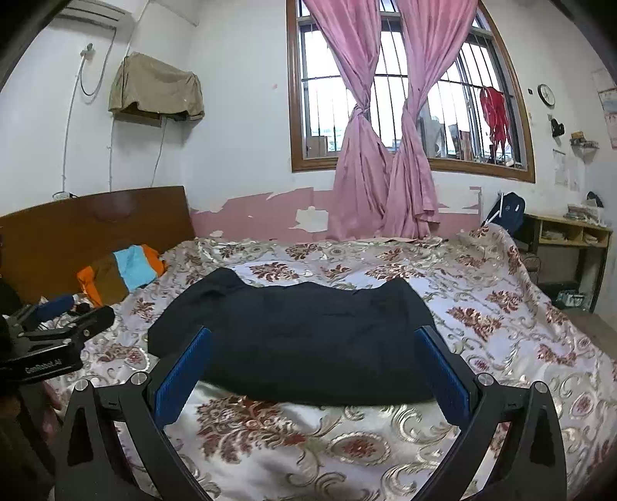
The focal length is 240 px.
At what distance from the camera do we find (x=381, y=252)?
3.797ft

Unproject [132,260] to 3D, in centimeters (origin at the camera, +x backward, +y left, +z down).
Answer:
(-101.0, 94.2, -0.2)

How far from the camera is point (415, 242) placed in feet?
4.06

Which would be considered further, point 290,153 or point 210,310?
point 290,153

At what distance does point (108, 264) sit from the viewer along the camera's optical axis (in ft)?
2.86

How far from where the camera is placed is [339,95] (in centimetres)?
131.5

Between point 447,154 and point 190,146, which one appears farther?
point 190,146

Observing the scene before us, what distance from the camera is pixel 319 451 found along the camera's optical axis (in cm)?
23.6

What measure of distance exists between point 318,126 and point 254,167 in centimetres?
52.6

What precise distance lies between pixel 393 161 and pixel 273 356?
1350 millimetres

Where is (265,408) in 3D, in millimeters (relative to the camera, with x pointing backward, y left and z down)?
(-332, 72, 244)

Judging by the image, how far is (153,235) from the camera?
1.29 meters

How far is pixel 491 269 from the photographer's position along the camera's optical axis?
884 millimetres

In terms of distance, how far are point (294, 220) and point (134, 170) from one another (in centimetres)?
116.3

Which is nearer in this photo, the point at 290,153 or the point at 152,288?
the point at 152,288

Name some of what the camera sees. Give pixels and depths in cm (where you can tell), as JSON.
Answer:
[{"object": "dark folded garment", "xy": [297, 339], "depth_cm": 34.3}, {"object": "window", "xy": [391, 100]}, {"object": "floral bedspread", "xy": [482, 308], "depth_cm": 58.3}]

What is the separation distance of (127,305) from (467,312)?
1190mm

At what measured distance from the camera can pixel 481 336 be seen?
0.46 metres
